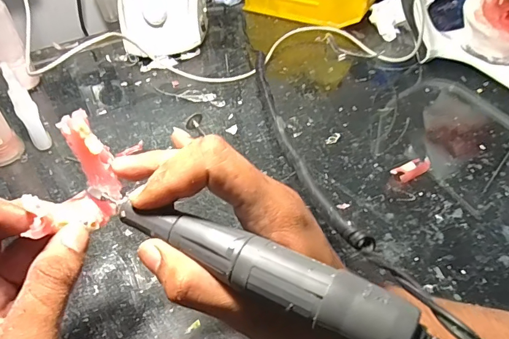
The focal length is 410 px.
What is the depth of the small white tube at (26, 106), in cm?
40.0
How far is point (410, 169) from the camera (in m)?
0.365
